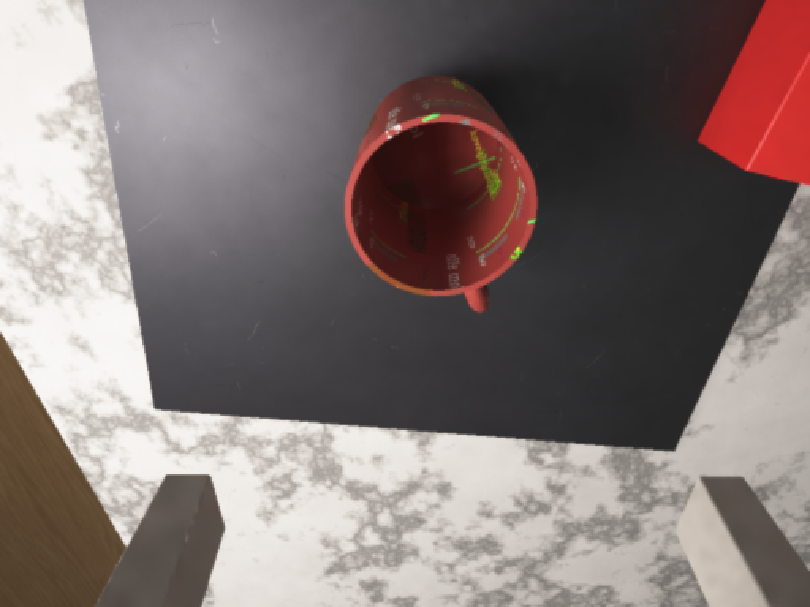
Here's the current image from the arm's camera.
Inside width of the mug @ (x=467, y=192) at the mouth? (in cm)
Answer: 8cm
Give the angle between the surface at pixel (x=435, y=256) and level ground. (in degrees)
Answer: 89°
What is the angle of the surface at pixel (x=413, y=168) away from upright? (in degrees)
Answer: 90°
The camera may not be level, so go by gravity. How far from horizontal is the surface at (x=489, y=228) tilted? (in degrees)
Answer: 89°
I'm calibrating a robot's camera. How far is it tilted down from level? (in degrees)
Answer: 59°
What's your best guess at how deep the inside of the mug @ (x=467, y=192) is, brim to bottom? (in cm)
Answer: 10cm
